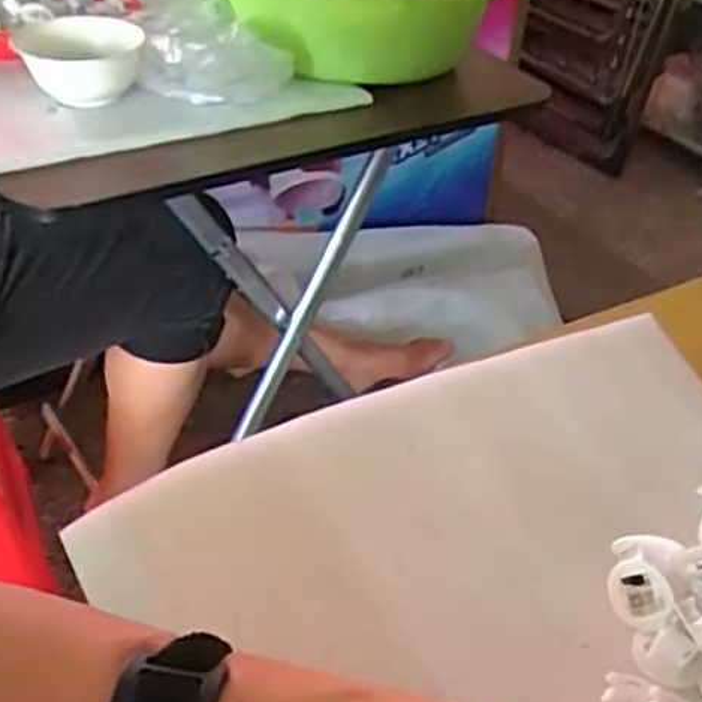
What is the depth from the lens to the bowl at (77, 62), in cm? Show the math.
Edges: (10, 41), (145, 41)
Actual size parallel to the image plane ≈ 12.6 cm
Size in the image = 145 - 10 = 135 px
Focal length ≈ 850 px
Distance from the camera = focal length × actual size / size in the image = 850 × 12.6 / 135 = 79.3 cm
